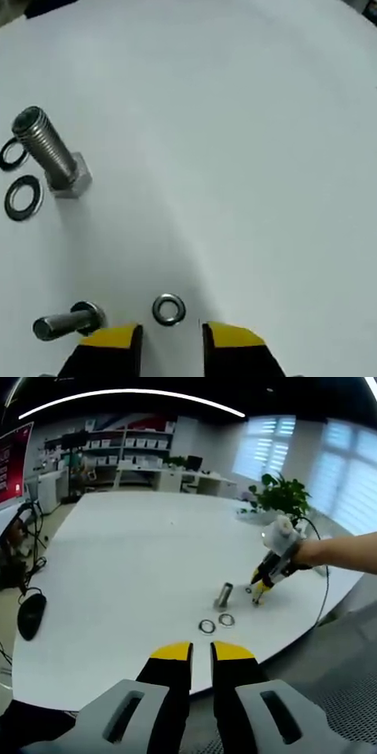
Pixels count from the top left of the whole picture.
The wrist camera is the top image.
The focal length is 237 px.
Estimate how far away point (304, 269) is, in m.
0.136
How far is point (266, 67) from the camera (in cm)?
19.5
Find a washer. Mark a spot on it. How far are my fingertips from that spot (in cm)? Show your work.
Where the fingertips would meet: at (182, 318), depth ≈ 12.8 cm
Washer: at (169, 310), depth ≈ 13.1 cm
Forward = object depth - fingertip depth = 13.1 - 12.8 = 0.3 cm
Right of the fingertips ≈ -0.8 cm
Down from the fingertips ≈ -0.3 cm
Total distance = √(forward² + right² + down²) = √(0.3² + (-0.8)² + (-0.3)²) = 0.9 cm
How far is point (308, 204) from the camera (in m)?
0.149
